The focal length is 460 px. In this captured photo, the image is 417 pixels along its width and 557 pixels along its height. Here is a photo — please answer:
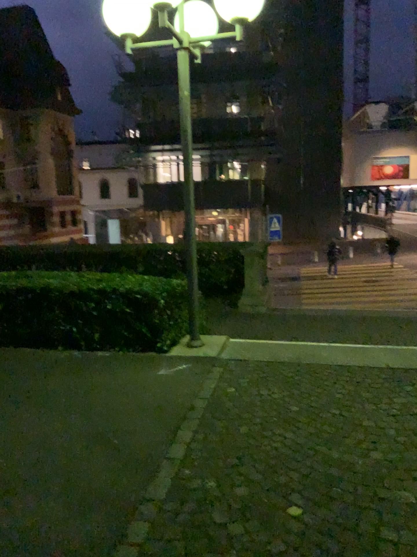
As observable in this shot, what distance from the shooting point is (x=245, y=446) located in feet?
10.2

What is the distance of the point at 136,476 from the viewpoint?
2777mm

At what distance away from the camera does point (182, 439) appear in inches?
127

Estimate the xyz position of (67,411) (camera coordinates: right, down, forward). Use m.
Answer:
(-1.14, 1.12, 3.76)

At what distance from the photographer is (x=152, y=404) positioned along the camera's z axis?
3.80 meters

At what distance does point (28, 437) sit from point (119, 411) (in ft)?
2.29

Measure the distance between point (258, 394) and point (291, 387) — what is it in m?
0.33

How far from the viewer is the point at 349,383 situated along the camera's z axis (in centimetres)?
416

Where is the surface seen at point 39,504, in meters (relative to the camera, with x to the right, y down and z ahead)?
(-0.93, 1.27, 2.55)

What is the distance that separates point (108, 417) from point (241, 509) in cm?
148

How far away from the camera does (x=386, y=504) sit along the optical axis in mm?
2467

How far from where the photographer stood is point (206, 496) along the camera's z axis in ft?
8.45

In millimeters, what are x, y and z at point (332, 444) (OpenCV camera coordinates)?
(839, 1152, 3117)

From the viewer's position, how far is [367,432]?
3.26m

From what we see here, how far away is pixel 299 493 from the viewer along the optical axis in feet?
8.46
